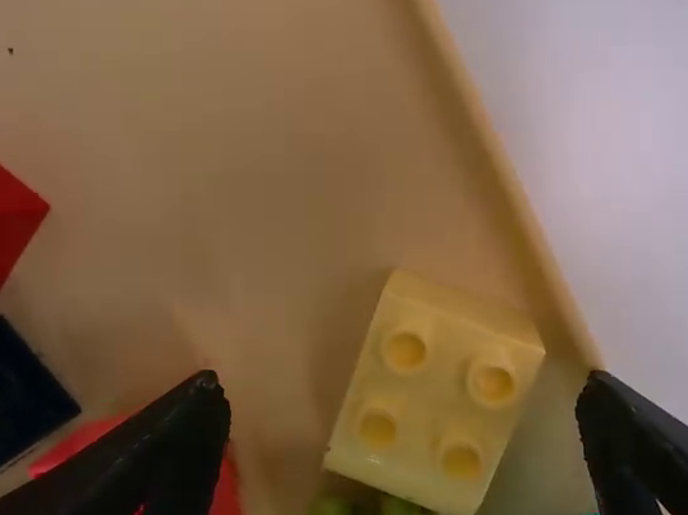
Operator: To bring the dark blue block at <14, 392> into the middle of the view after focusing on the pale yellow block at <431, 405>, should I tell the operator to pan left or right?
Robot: left
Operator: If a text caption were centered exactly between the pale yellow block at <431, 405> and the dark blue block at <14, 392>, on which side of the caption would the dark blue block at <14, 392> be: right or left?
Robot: left
